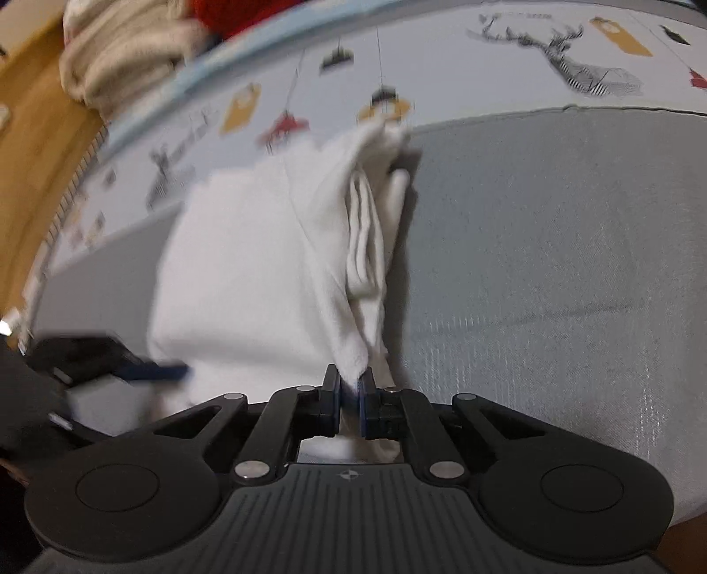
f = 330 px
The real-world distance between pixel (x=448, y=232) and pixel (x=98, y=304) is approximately 0.54 m.
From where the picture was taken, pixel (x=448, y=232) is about 0.25 m away.
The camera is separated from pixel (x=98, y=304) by 0.44 m.
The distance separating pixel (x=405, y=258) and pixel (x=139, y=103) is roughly 1.04 m.
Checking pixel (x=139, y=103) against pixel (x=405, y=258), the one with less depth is pixel (x=405, y=258).
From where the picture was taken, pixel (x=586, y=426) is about 0.16 m away.
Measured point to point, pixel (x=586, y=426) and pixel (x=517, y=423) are 0.14 m apart.
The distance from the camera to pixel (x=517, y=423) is 0.07 m.
